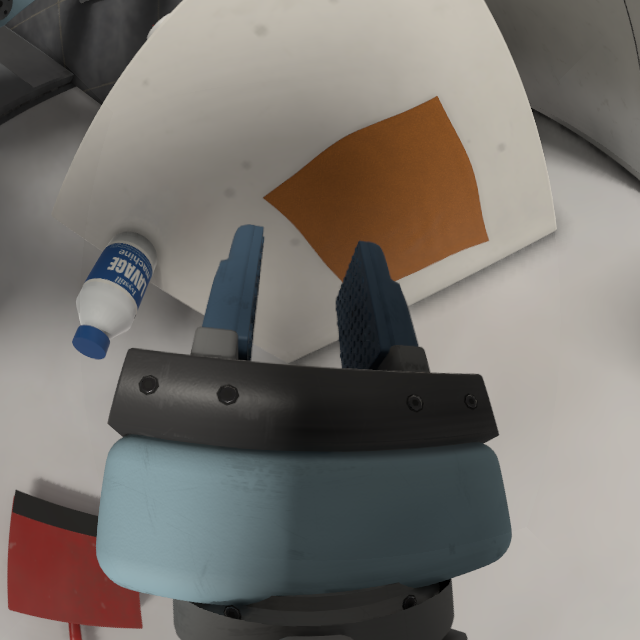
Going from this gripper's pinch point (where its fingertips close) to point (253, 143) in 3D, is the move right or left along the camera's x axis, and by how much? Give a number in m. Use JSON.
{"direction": "left", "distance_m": 0.067}

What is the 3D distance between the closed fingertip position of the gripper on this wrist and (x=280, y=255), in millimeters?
311

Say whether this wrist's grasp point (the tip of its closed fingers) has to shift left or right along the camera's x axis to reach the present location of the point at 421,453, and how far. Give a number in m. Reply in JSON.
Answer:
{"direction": "right", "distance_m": 0.030}

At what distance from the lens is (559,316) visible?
0.345 meters

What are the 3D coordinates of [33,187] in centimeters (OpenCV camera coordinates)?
(-76.2, -35.2, 50.3)

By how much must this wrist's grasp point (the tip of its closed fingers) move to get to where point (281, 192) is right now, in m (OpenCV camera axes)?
(-0.040, -0.132, 0.218)

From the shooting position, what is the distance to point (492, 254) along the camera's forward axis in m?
0.436

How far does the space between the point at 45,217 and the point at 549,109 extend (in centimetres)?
125.9

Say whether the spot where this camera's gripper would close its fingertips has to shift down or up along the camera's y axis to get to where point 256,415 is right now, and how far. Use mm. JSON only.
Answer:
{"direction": "down", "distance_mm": 42}

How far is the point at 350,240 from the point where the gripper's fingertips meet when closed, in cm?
30.0

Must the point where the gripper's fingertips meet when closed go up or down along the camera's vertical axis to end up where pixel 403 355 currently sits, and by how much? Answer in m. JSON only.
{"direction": "down", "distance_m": 0.033}

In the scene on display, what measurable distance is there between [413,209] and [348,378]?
0.361 meters

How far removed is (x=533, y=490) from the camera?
0.269 m

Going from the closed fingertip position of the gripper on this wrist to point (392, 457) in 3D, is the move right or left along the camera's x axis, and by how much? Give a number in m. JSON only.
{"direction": "right", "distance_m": 0.023}

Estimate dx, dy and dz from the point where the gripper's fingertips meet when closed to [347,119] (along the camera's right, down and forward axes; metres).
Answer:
(0.036, -0.192, 0.150)

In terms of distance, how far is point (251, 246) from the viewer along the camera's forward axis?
102 millimetres

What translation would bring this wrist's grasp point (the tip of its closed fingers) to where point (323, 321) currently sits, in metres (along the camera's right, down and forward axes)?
(0.013, 0.025, 0.424)

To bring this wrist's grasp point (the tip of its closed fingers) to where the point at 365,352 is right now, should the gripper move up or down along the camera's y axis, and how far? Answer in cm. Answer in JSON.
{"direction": "down", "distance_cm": 3.3}

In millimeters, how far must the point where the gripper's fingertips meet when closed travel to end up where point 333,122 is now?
244

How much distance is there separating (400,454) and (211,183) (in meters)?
0.363
